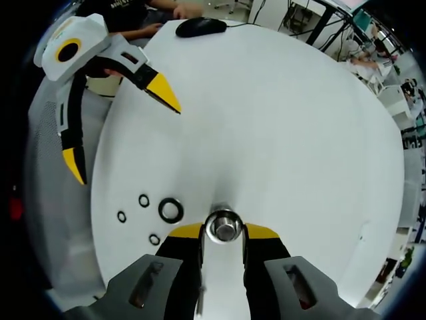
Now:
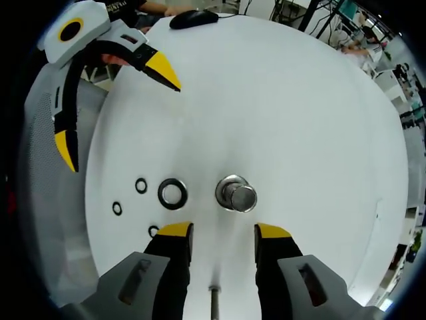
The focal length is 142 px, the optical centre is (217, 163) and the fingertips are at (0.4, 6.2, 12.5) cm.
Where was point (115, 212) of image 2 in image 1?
[120, 219]
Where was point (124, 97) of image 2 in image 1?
[127, 113]
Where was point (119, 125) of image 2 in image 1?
[123, 141]
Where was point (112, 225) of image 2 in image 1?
[116, 230]
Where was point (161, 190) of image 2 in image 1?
[161, 206]
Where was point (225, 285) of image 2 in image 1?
[212, 285]
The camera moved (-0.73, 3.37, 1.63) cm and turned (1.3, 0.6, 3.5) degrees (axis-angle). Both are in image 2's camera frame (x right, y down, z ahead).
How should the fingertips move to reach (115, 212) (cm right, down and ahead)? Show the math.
Same point in image 1: (120, 219)
Lens distortion: too large to triangulate
Depth ≈ 14.8 cm
Right of the camera ≈ -13.9 cm
Down from the camera ≈ 6.6 cm
Offset = (right, down, depth) - fingertips = (-13.9, 6.6, 14.8) - (0.4, 6.2, 12.5) = (-14.3, 0.4, 2.3) cm
Would the fingertips close on that exact spot? no
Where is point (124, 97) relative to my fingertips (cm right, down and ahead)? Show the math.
Same point in image 1: (127, 113)
Lens distortion: too large to triangulate
Depth ≈ 17.1 cm
Right of the camera ≈ -14.8 cm
Down from the camera ≈ -10.4 cm
Offset = (right, down, depth) - fingertips = (-14.8, -10.4, 17.1) - (0.4, 6.2, 12.5) = (-15.2, -16.6, 4.6) cm
Would the fingertips close on that exact spot? no
